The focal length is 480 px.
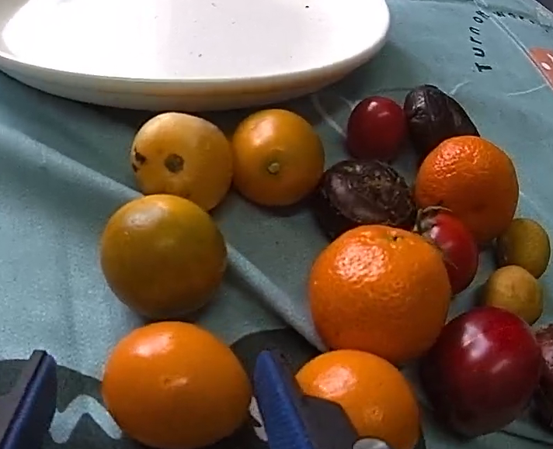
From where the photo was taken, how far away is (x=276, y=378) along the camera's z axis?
10.4 cm

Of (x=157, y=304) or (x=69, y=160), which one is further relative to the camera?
(x=69, y=160)

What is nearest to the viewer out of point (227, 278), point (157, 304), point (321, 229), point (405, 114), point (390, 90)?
point (157, 304)

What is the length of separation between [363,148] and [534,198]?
0.10 metres

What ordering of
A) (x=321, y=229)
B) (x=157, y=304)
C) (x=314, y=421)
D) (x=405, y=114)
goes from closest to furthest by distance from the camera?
(x=314, y=421) < (x=157, y=304) < (x=321, y=229) < (x=405, y=114)

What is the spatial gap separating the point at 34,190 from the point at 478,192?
0.570 feet

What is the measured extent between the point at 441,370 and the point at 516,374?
0.97 inches

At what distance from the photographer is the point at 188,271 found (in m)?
0.14

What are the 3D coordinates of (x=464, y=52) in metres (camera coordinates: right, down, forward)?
(0.140, -0.120, 0.308)

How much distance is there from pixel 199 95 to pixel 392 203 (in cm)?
8.4

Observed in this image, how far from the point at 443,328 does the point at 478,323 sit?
12mm

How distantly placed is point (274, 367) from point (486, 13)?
377 mm

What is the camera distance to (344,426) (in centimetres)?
8.8

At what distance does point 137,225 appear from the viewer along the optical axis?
135 mm

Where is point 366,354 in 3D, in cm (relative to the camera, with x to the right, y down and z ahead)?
(2.5, 3.4, 12.4)

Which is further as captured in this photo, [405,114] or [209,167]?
[405,114]

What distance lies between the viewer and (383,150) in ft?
0.68

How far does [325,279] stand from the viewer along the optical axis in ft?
0.45

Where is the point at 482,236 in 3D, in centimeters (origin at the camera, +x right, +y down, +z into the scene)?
(8.6, 0.4, 18.4)

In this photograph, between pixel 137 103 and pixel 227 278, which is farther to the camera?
pixel 137 103

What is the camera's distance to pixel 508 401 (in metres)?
0.12

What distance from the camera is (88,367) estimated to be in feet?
0.44

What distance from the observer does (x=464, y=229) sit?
169 millimetres
